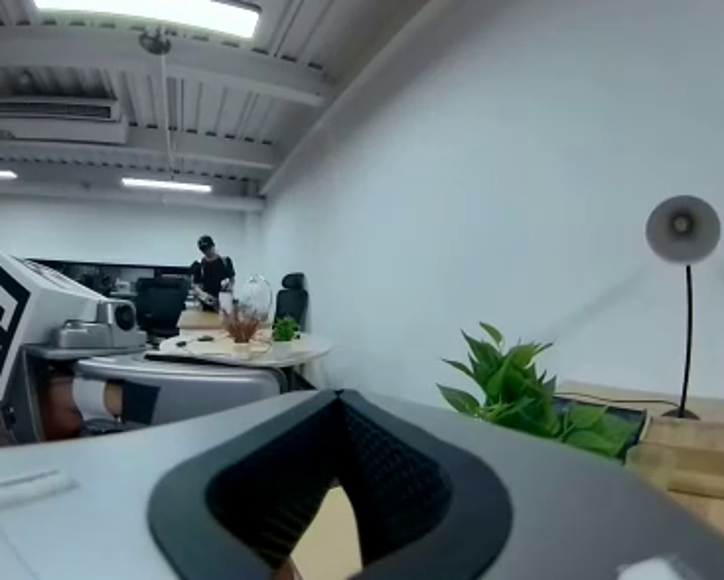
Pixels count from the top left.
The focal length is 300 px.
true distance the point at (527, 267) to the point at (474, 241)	0.26 meters
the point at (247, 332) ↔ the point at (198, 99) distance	2.48 meters
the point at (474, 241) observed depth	1.22 meters
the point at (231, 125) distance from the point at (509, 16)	2.93 meters
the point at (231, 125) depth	2.81 meters
